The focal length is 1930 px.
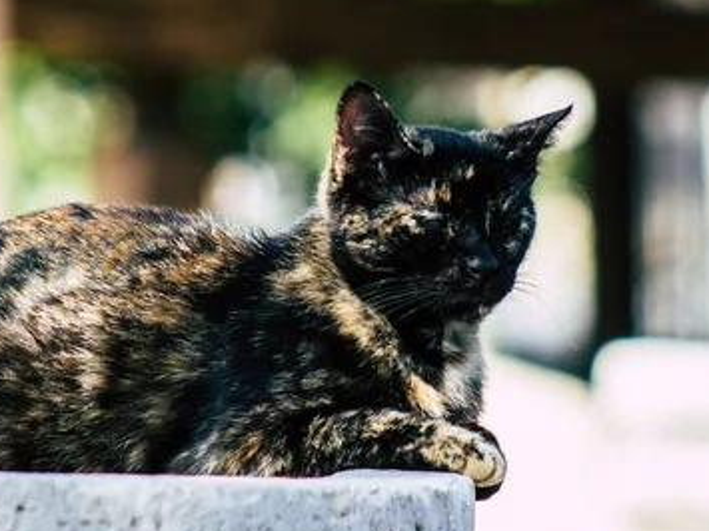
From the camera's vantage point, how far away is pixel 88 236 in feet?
11.0

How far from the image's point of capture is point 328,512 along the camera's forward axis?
8.12ft

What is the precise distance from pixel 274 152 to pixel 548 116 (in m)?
13.0

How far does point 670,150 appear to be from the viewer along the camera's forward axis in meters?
28.5

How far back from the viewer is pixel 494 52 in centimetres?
781

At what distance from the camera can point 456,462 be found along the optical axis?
2910 millimetres

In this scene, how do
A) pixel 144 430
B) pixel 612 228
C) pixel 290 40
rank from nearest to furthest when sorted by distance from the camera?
1. pixel 144 430
2. pixel 290 40
3. pixel 612 228

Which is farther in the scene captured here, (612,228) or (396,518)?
(612,228)

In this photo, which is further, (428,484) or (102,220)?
(102,220)

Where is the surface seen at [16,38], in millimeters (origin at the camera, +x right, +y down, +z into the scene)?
(-1255, -843, 7139)

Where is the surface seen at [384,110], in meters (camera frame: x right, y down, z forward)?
(0.05, -0.26, 3.27)

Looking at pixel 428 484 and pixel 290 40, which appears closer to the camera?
pixel 428 484

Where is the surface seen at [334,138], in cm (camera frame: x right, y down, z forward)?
(-3, -22, 333)

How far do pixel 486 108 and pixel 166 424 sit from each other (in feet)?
59.6

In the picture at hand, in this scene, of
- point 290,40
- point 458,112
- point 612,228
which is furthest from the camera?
point 458,112

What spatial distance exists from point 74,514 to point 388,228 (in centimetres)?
103

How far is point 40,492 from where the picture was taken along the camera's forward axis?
2384 millimetres

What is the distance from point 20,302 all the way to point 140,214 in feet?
1.28

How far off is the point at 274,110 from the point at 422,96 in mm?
3532

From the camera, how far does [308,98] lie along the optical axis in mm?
17050

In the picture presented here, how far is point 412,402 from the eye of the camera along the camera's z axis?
3.16m

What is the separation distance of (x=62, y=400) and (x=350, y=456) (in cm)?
48

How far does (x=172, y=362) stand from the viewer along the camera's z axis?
3.14 metres
